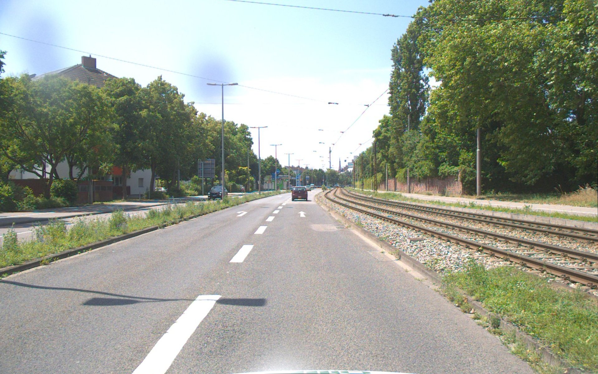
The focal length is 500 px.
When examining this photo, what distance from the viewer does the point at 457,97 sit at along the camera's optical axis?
112 ft

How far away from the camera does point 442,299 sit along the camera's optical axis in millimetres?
6819

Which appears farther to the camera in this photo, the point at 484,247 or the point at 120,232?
the point at 120,232

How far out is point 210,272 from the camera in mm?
8782

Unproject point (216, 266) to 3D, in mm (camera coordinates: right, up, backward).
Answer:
(-1635, -1469, -9372)

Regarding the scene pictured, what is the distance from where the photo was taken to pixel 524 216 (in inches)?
783

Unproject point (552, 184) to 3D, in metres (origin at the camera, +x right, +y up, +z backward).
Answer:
(21.00, -0.04, -42.57)

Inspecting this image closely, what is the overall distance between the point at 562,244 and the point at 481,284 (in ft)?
19.6

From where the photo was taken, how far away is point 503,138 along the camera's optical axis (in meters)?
34.6

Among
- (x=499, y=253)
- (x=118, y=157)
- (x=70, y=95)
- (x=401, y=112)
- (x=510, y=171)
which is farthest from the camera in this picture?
(x=401, y=112)

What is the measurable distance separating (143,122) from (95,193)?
8.34 metres

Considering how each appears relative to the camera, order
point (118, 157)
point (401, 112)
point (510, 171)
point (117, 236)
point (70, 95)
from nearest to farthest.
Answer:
point (117, 236) → point (70, 95) → point (510, 171) → point (118, 157) → point (401, 112)

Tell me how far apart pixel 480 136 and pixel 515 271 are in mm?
41465

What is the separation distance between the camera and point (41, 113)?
1297 inches

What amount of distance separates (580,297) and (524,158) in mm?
34128

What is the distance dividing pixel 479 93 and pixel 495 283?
3336 cm

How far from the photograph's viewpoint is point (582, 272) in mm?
7324

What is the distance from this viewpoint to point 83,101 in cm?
3912

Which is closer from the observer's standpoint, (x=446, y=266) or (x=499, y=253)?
(x=446, y=266)

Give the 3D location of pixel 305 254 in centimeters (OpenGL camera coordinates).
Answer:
(4, -150, -1134)

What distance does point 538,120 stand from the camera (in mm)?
31614

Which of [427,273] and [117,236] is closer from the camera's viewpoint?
[427,273]

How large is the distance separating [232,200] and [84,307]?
3374 cm
